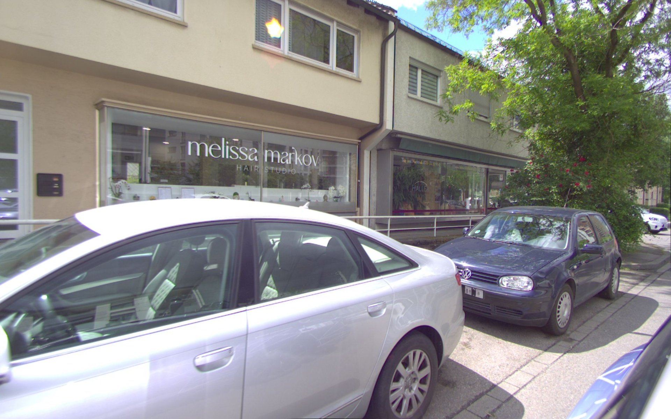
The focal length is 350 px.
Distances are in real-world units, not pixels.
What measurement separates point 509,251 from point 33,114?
311 inches

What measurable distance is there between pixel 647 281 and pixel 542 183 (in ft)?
13.3

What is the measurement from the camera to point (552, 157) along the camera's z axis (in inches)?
498

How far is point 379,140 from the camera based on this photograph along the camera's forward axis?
1082 cm

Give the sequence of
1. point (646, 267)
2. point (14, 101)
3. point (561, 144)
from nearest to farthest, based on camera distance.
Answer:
point (14, 101) → point (646, 267) → point (561, 144)

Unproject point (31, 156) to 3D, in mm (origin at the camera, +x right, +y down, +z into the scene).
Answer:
(-5264, -823, 6095)

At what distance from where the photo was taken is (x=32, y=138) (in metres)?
6.06

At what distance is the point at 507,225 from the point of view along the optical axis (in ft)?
20.8

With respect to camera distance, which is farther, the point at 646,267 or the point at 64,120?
the point at 646,267

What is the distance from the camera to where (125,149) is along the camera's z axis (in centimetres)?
1315

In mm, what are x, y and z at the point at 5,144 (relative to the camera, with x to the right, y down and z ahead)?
(-5610, -1023, 5986)

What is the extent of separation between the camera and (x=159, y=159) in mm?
13322

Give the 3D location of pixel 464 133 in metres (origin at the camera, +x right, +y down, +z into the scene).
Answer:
(5.13, -2.64, 13.29)

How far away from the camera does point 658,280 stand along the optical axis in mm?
7083

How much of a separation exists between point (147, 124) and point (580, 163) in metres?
11.7

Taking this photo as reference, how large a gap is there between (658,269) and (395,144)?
7.62m

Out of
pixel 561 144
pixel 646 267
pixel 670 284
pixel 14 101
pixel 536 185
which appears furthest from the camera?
pixel 561 144

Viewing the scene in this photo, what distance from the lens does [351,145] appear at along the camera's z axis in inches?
409

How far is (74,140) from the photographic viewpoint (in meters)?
6.43

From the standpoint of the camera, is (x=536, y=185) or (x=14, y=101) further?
(x=536, y=185)

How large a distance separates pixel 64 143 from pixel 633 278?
1148 centimetres

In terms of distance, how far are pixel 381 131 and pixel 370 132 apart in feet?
1.05
